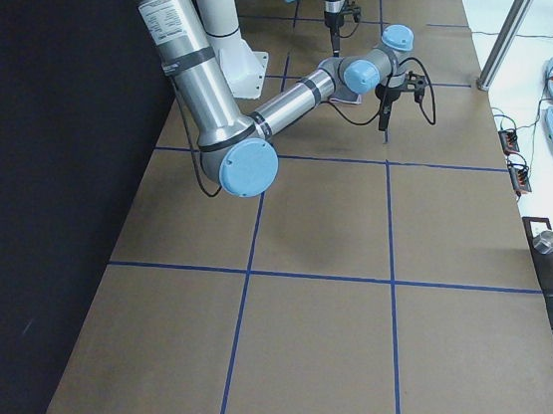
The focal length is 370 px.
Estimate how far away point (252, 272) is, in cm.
102.3
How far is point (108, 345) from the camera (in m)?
0.916
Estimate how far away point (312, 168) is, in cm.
122.3
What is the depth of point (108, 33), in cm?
106.7
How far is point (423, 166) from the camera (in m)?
1.228
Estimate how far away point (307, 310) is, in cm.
96.2
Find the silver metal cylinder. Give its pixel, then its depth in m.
(547, 241), 1.094 m
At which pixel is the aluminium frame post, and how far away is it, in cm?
(523, 7), 114.2 cm
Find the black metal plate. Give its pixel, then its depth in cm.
(552, 276), 105.5 cm
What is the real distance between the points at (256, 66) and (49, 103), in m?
0.742
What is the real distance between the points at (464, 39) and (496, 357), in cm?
127.8
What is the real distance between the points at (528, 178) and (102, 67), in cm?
141.1
